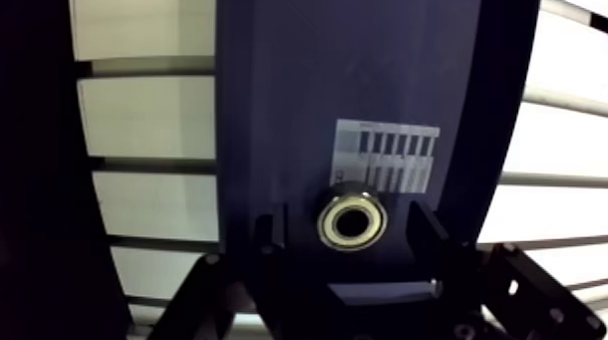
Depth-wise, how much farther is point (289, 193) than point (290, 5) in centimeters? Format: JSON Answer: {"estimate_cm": 4.0}
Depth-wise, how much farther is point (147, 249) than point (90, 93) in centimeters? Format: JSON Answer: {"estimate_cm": 4.5}
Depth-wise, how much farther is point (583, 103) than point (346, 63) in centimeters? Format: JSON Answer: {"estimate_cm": 2.7}
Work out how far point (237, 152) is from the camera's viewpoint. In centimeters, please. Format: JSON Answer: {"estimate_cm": 15.8}
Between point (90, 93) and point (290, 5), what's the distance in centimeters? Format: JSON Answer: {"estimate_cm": 10.2}
